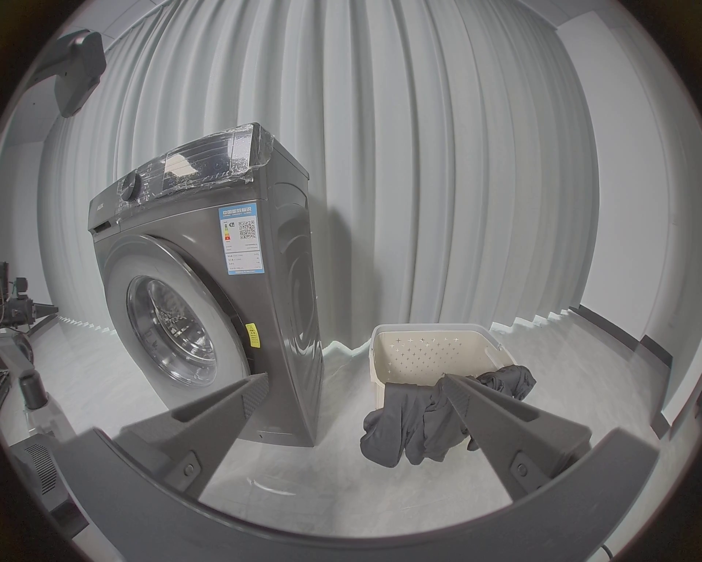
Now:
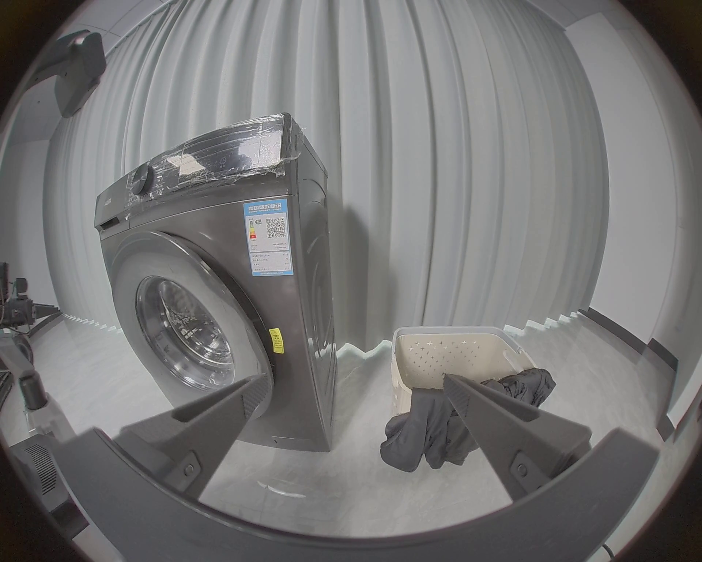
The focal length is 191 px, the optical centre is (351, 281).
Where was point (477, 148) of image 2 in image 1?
[461, 147]
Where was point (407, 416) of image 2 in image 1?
[382, 411]
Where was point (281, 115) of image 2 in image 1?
[250, 126]
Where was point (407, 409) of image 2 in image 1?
[382, 404]
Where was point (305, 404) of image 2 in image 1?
[285, 397]
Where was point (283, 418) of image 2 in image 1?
[266, 412]
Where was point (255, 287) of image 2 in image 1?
[231, 285]
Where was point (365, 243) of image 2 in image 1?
[349, 243]
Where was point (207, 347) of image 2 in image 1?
[194, 343]
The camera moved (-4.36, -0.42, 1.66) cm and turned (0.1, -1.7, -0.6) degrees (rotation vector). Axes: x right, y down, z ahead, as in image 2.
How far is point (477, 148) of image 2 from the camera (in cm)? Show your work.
In image 1: (461, 147)
Lens distortion: too large to triangulate
Estimated depth: about 68.2 cm
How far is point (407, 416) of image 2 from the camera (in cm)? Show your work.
In image 1: (382, 411)
Lens distortion: too large to triangulate
Estimated depth: about 34.7 cm
